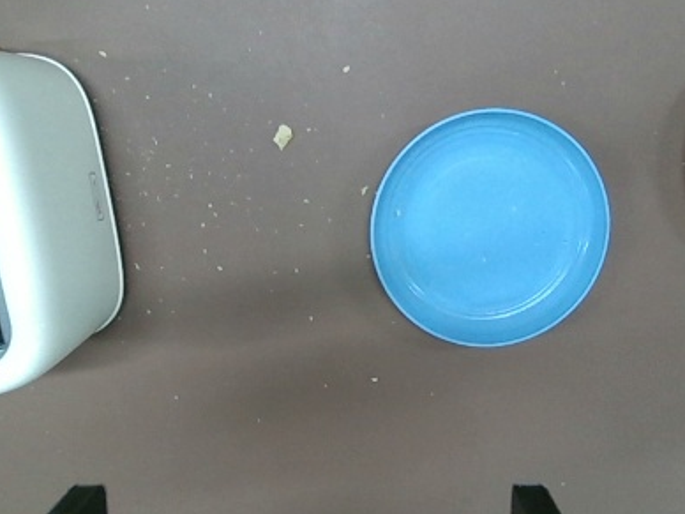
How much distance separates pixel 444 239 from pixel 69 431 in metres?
0.372

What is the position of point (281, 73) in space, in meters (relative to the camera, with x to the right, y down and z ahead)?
(-0.049, -0.149, 0.553)

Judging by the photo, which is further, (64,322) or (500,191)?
(500,191)

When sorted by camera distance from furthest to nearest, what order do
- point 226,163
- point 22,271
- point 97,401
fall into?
point 97,401 → point 226,163 → point 22,271

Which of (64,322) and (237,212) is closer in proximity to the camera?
(64,322)

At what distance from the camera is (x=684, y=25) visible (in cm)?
54.9

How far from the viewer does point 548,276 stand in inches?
23.02

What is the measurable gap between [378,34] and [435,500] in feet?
1.368

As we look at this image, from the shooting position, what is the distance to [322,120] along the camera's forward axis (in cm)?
56.2

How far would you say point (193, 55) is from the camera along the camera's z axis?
549mm

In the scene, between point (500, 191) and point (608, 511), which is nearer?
point (500, 191)

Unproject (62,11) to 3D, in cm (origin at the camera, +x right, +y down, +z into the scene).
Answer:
(-22.2, -19.6, 54.1)

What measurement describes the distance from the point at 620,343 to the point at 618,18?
27.9cm

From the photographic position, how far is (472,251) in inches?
22.86

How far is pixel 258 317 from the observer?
0.596 m

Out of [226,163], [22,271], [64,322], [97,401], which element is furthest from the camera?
[97,401]

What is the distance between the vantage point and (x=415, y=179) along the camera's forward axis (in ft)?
1.856

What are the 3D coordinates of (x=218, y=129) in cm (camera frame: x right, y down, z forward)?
(-10.2, -10.5, 56.2)

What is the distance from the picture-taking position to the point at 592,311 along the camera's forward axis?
1.964 ft

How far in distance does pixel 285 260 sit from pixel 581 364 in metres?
0.279

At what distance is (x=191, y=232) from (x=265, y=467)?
22.3 cm

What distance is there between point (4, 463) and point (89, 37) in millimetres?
382

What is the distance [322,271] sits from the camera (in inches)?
23.15
